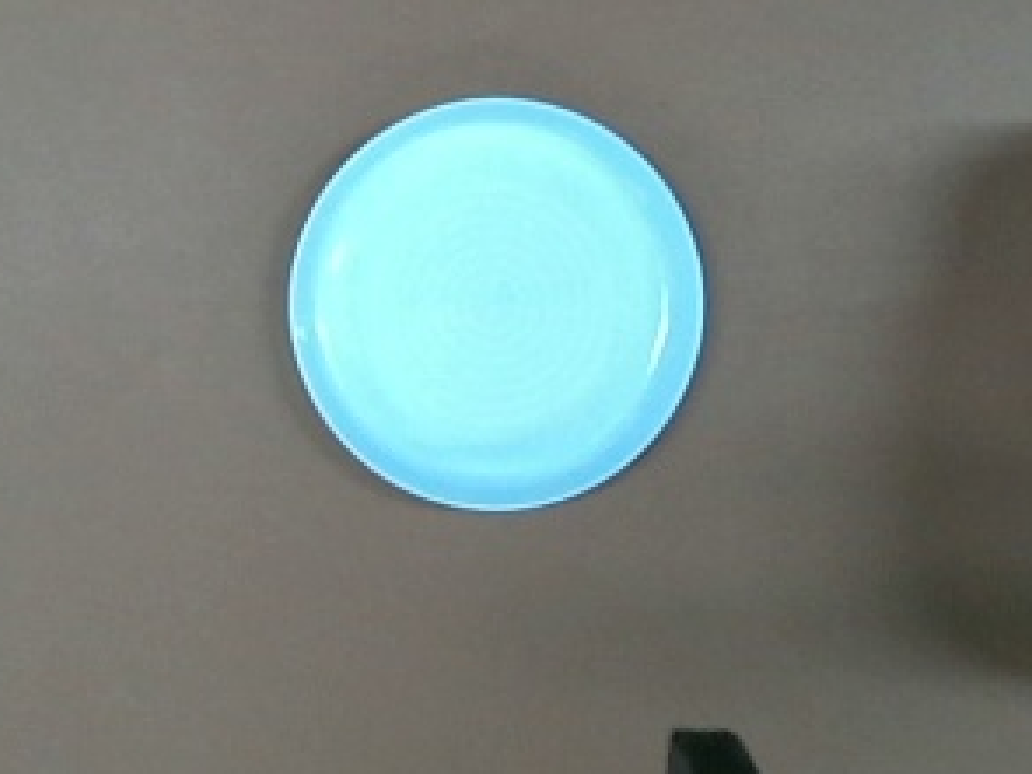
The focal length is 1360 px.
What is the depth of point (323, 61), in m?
0.63
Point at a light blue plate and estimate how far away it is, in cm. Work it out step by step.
Pixel: (498, 274)
Opposite edges: (351, 450), (643, 157)
Span in the image = √((643 - 351)² + (450 - 157)²) = 414 px
Actual span ≈ 18.7 cm
Distance from the camera = focal length · actual span / span in the image = 1360 · 18.7 / 414 = 61.4 cm
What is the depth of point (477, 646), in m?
0.63
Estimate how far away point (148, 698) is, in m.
0.63
